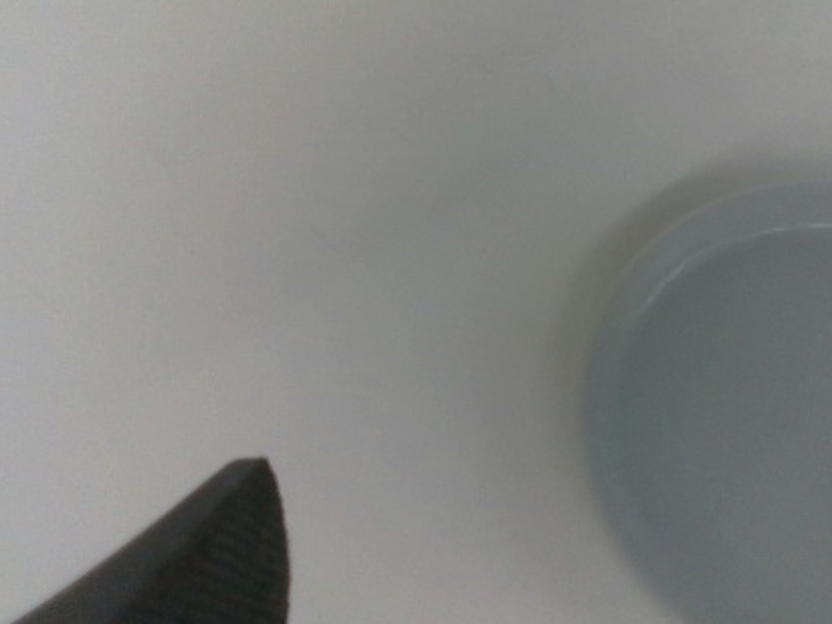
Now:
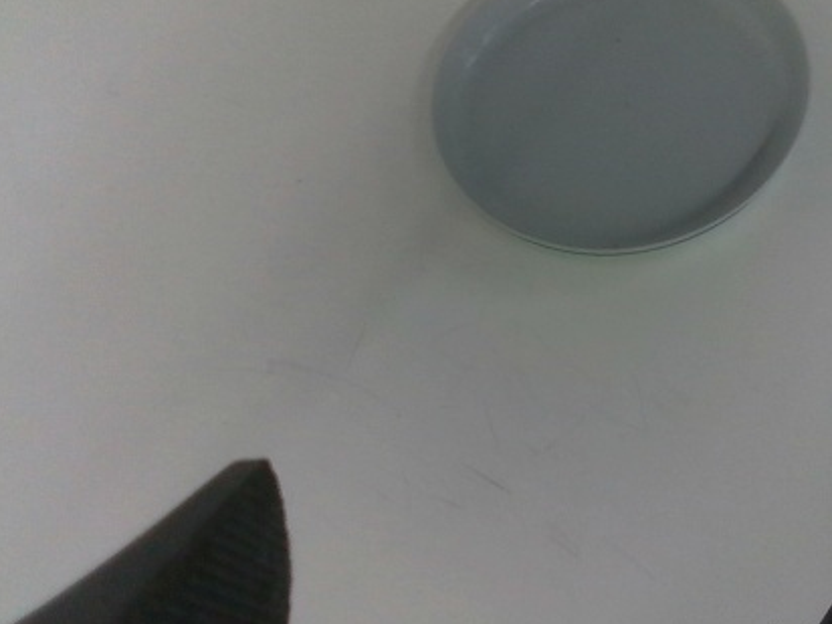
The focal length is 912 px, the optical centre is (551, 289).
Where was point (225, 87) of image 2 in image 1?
[310, 186]
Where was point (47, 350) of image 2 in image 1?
out of view
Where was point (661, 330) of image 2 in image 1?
out of view
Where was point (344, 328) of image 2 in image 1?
[367, 619]
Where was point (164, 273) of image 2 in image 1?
[151, 438]
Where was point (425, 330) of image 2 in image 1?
out of view
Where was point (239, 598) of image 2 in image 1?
on the gripper
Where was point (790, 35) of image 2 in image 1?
out of view
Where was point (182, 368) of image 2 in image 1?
hidden
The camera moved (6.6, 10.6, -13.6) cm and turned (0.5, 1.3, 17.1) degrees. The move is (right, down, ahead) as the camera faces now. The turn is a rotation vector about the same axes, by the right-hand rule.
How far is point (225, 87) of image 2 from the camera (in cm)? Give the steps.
In image 1: (310, 186)
Lens distortion: small
Without the rotation = (310, 186) rotated by (-0.5, -1.3, -17.1) degrees = (270, 272)
Disparity in y = 272 − 87 = 185 px
Pixels from centre = 272 − 289 = -17 px
Depth = (focal length × move down − pixels from centre × move ahead) ÷ disparity = (912 × 10.6 − (-17) × (-13.6)) ÷ 185 = (9667.2 − 231.2) ÷ 185 = 9436 ÷ 185 = 51.0 cm
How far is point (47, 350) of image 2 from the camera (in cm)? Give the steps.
In image 1: out of view, so can't triangulate
Depth ≈ 45.8 cm
